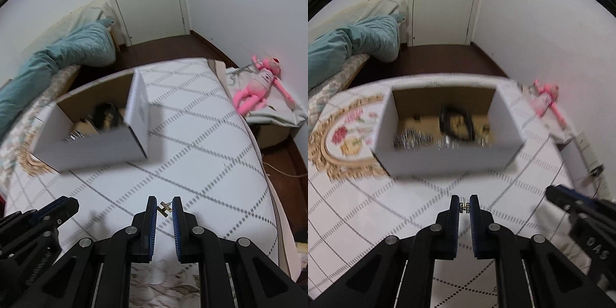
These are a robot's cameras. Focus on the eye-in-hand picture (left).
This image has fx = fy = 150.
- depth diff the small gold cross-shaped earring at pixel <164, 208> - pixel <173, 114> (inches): -4.3
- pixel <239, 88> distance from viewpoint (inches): 22.3
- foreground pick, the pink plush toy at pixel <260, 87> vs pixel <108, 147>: pixel <108, 147>
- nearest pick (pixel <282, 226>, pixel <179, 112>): pixel <282, 226>
